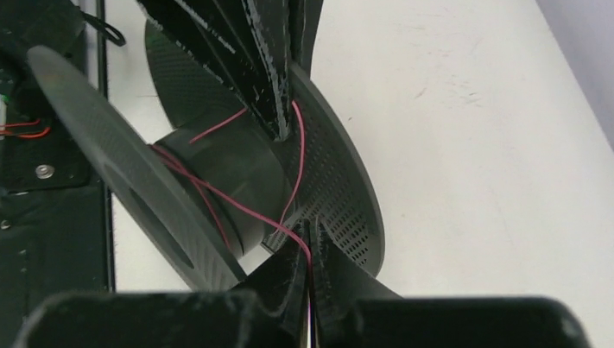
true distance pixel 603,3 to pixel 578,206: 13.1 in
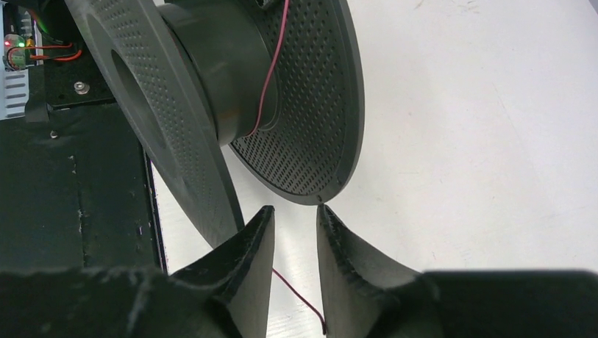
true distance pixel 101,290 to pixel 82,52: 15.7 in
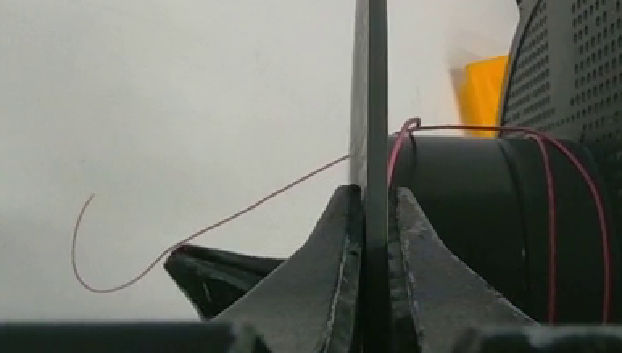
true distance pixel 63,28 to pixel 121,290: 8.2 in
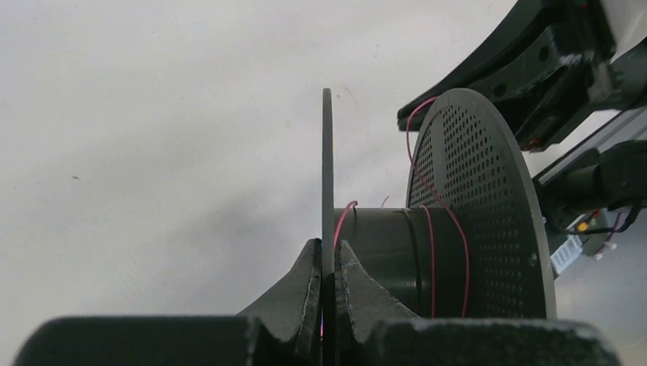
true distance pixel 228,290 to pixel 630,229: 24.8 in
